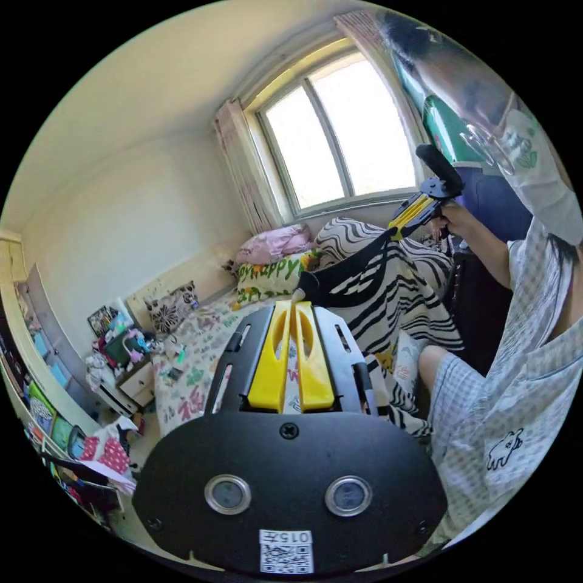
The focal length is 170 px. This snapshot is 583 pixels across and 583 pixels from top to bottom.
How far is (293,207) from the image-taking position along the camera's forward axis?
153.9 cm

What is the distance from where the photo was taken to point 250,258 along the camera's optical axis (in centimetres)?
148.4

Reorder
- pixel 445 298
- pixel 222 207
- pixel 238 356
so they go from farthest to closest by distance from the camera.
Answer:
pixel 222 207, pixel 445 298, pixel 238 356

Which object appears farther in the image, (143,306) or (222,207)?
(222,207)

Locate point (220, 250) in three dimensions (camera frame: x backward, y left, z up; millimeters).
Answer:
(-1775, 851, 534)

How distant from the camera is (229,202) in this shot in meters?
1.736

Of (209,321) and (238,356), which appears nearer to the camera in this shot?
(238,356)

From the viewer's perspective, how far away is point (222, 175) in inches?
62.76

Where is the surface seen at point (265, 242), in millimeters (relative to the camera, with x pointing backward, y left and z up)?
(-1367, 253, 466)

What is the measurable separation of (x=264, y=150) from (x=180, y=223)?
44.51 inches

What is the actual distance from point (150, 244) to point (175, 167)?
2.936 feet

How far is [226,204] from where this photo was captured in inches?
67.62

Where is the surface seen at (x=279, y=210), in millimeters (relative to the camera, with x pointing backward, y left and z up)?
(-1480, 148, 823)

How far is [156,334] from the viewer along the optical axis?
1.262 metres

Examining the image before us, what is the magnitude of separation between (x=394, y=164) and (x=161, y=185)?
216.4cm

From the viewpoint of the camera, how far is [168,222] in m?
1.383

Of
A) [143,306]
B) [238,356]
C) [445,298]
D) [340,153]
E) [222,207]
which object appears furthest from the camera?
[222,207]

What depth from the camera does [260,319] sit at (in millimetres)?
101

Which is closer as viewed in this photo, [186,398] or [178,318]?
[186,398]

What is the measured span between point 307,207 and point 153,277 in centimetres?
171.7

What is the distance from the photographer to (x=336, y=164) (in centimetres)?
109.1

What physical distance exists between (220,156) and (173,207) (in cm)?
83.3

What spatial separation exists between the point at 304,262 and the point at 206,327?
37.07 inches
